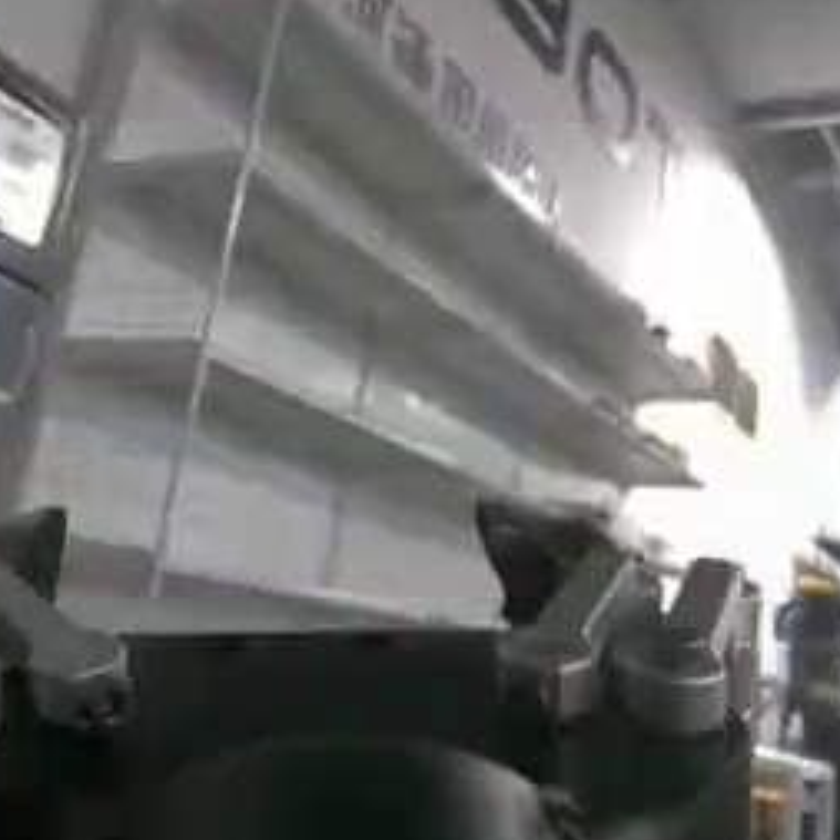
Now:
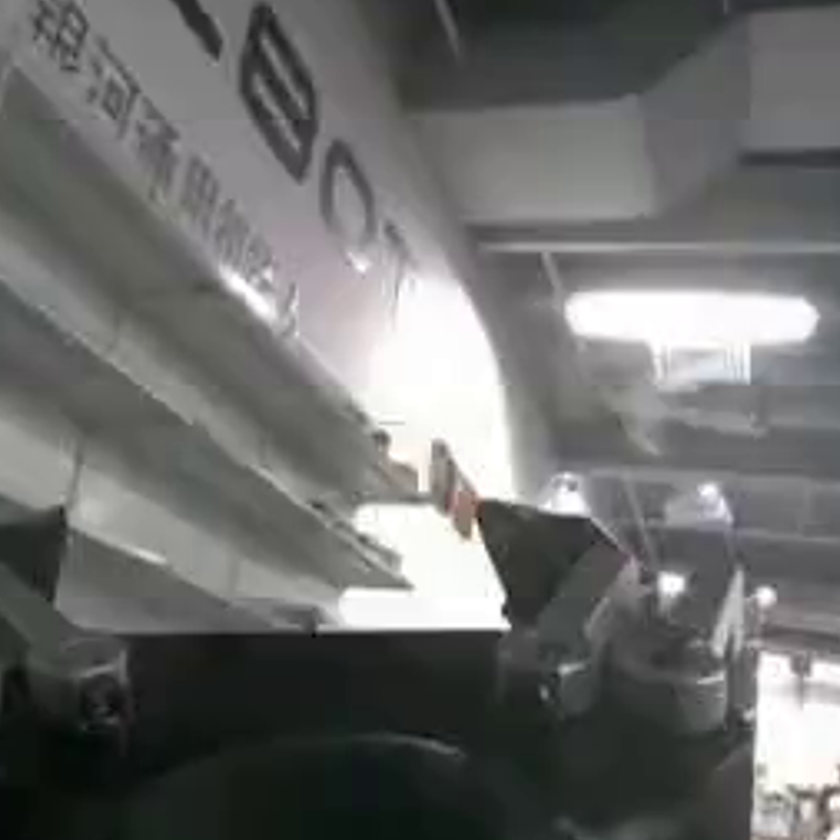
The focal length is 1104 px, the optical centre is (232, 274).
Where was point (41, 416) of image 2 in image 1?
[326, 329]
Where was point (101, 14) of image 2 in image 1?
out of view
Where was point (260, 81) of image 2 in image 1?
out of view
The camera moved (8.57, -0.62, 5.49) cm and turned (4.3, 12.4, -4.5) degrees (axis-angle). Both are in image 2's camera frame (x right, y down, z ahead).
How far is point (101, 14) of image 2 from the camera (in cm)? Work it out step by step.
Same point in image 1: out of view, so can't triangulate
Estimated depth ~ 297.9 cm
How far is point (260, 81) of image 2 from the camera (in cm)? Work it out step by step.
Same point in image 1: out of view, so can't triangulate
Estimated depth ~ 399.7 cm
